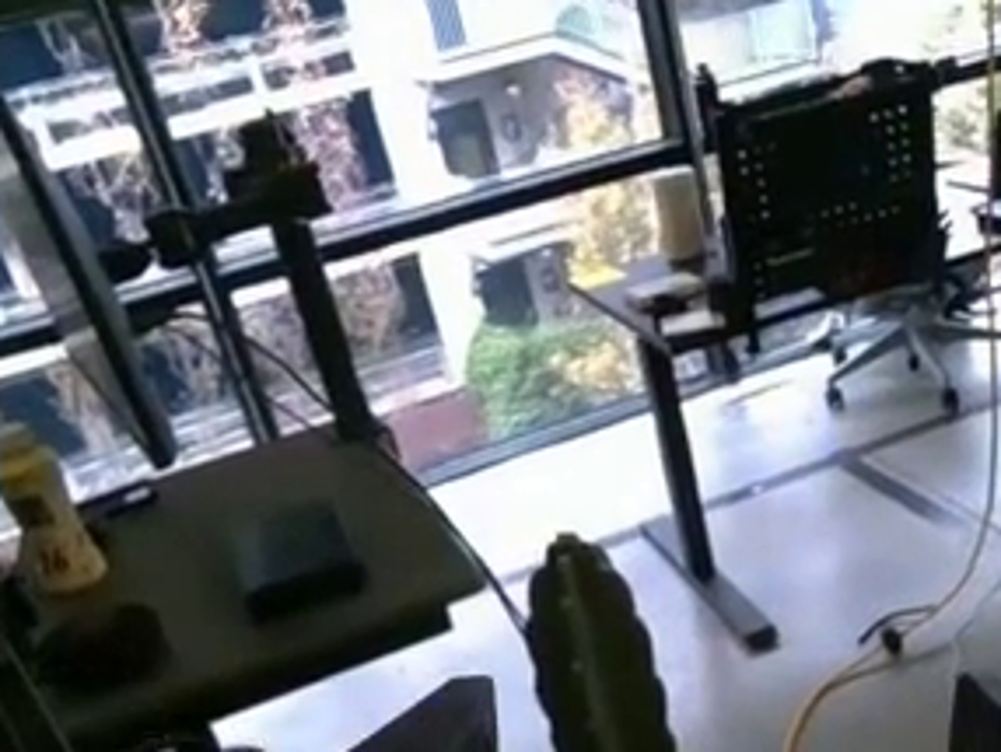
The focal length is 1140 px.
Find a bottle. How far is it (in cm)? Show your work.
Position in the image: (64, 564)
Endpoints: (1, 434), (73, 589)
Apparent size = sqrt((73 - 1)^2 + (589 - 434)^2) = 171 px
True size: about 17.4 cm
Depth = focal length * true size / apparent size = 1140 * 17.4 / 171 = 116.0 cm
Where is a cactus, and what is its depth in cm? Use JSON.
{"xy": [600, 694], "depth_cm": 59.6}
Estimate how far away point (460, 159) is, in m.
3.62
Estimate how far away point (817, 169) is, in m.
2.22
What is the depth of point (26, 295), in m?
3.29
